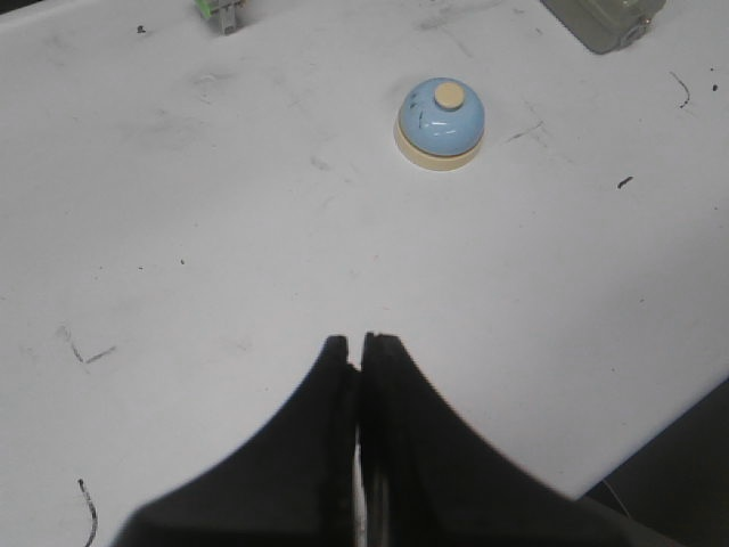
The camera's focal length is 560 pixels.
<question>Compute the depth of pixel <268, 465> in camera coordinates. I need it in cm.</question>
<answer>Roughly 7 cm from the viewpoint.</answer>
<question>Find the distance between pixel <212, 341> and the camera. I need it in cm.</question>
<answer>Around 33 cm.</answer>
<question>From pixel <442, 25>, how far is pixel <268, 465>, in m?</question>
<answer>Looks like 0.44 m.</answer>
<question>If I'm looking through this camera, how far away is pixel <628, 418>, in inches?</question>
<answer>Its depth is about 13 in.</answer>
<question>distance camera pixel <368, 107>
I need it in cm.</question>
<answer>Estimated at 41 cm.</answer>
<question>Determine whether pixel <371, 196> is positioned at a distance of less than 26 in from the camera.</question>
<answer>Yes.</answer>
